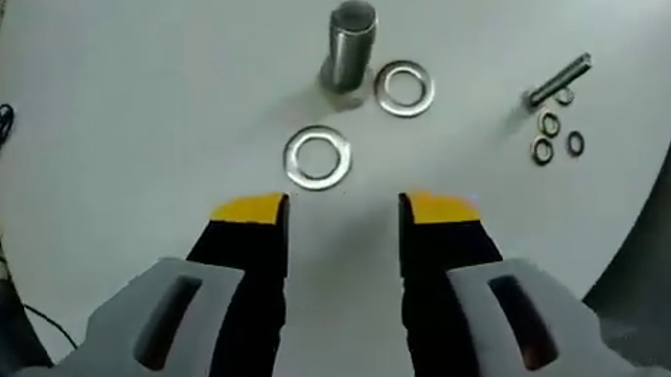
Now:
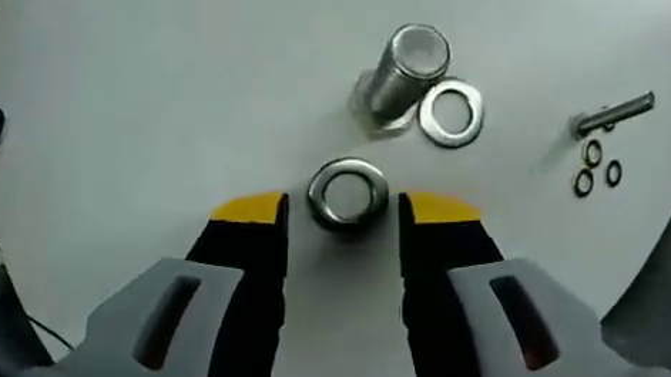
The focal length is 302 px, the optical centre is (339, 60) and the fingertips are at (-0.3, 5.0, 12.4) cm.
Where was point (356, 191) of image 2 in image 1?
[323, 154]
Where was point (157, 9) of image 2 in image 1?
[157, 18]
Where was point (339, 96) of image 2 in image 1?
[308, 77]
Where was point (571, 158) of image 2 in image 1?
[527, 129]
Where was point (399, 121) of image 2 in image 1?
[357, 92]
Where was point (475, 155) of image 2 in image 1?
[429, 125]
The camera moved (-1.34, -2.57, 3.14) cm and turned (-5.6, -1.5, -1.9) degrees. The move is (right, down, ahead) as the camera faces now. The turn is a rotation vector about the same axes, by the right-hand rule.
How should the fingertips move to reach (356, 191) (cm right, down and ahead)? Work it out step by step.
Match in image 1: (323, 154)
Lens distortion: too large to triangulate
Depth by eye ≈ 13.0 cm
Right of the camera ≈ 0.8 cm
Down from the camera ≈ 6.0 cm
Offset = (right, down, depth) - fingertips = (0.8, 6.0, 13.0) - (-0.3, 5.0, 12.4) = (1.1, 1.0, 0.6) cm
Is that point where the fingertips would close? maybe
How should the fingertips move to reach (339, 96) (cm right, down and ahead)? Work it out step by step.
Match in image 1: (308, 77)
Lens distortion: small
Without the rotation = (308, 77) rotated by (5.6, 1.5, 1.9) degrees = (316, 47)
Disparity in y = 47 - 96 = -49 px
Pixels from centre = 47 - 60 = -13 px
Depth = (focal length · move down - pixels from centre · move ahead) / disparity = (302 · (-2.57) - (-13) · 3.14) / (-49) = (-776.14 - (-40.82)) / (-49) = -735.32 / (-49) = 15.0 cm
Right of the camera = (x - centre x) · depth / focal length = (339 - 339) · 15.0 / 302 = 0.0 cm
Down from the camera = (y - centre y) · depth / focal length = (96 - 60) · 15.0 / 302 = 1.8 cm
Offset = (right, down, depth) - fingertips = (0.0, 1.8, 15.0) - (-0.3, 5.0, 12.4) = (0.3, -3.2, 2.6) cm
Is that point where the fingertips would close? no
